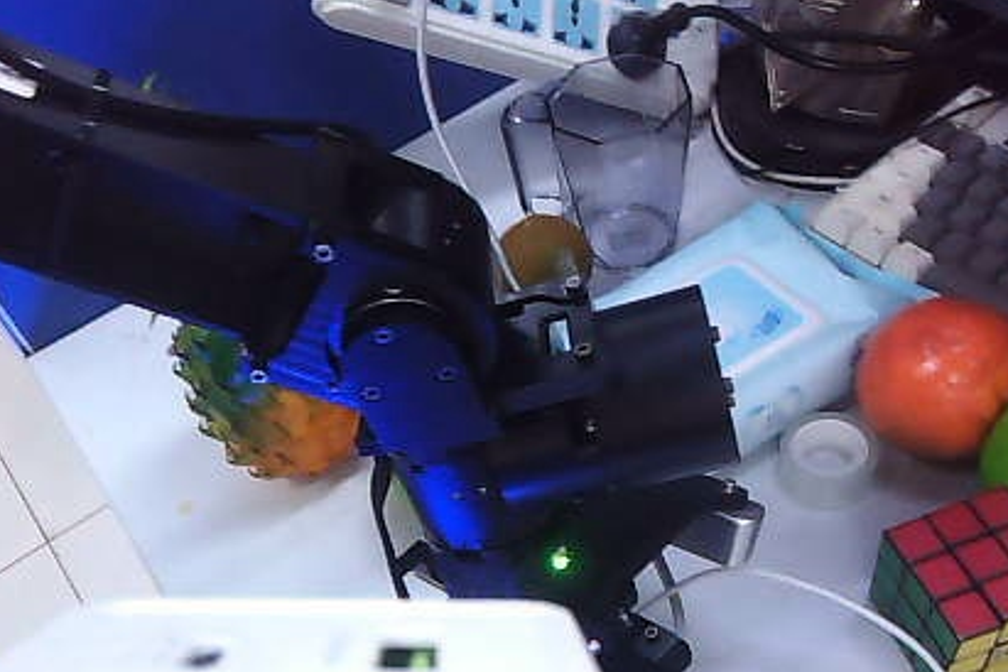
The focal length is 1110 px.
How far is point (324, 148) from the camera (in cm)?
30.8
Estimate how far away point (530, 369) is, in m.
0.34
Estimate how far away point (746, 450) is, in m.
0.56
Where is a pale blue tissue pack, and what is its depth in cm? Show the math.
Pixel: (790, 315)
Edges: (704, 237), (848, 389)
Size in pixels = √((848 - 704)² + (389 - 237)²) = 209 px
Real size ≈ 11.7 cm
Distance from the camera = focal length × real size / size in pixels = 1110 × 11.7 / 209 = 62.1 cm
